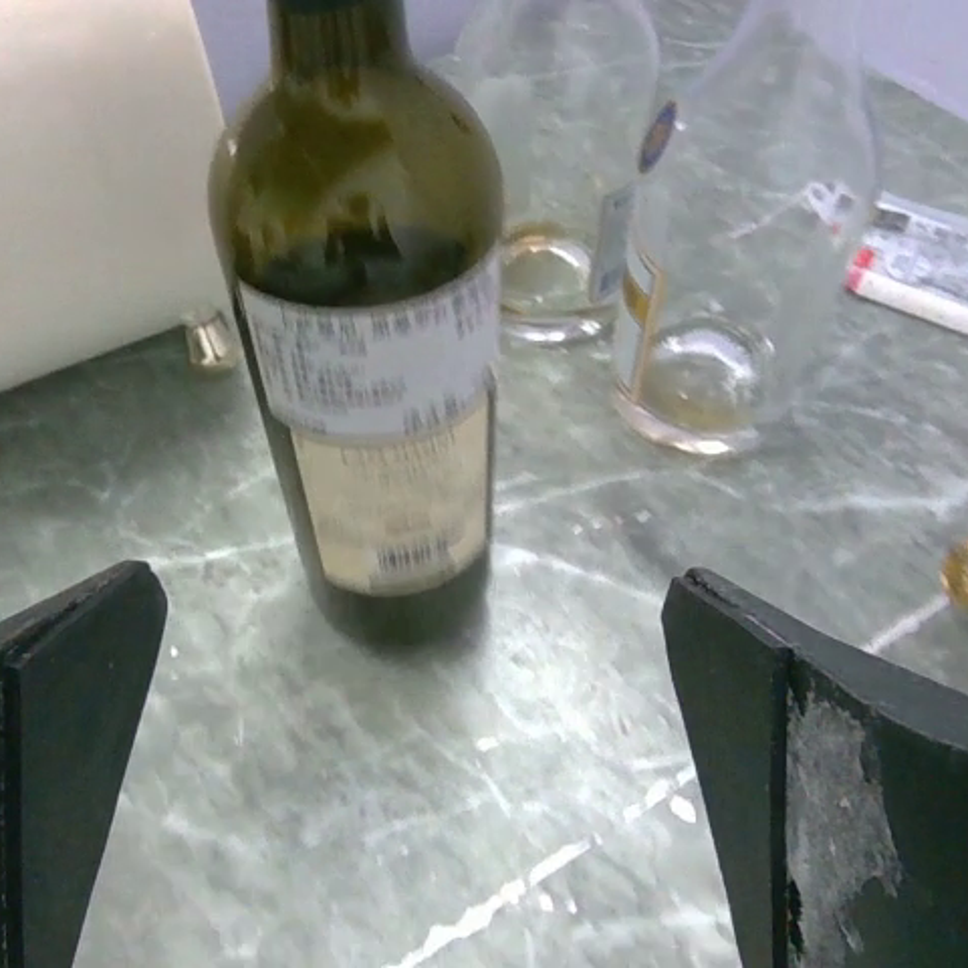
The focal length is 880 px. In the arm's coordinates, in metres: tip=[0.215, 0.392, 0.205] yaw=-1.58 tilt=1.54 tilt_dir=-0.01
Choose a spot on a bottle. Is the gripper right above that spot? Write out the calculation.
Bottle: pixel (355, 200)
Going straight down, the gripper lands at: (443, 887)
Offset right in the picture ≈ -0.015 m
Offset up in the picture ≈ 0.098 m
Picture right, in the arm's axes = (cos(yaw), sin(yaw)) = (cos(-1.58), sin(-1.58)) = (-0.009, -1.000)
Picture up, in the arm's axes = (-sin(yaw), cos(yaw)) = (1.000, -0.009)
Move = offset right × picture right + offset up × picture up = -0.015 × (-0.009, -1.000) + 0.098 × (1.000, -0.009) = (0.098, 0.014) m
New position = tip + move = (0.215, 0.392) + (0.098, 0.014) = (0.313, 0.406) m
Distance to move = √(0.098² + 0.014²) = 0.099 m
Lined up (within 0.02 m)? 0.099 ≥ 0.02, so no
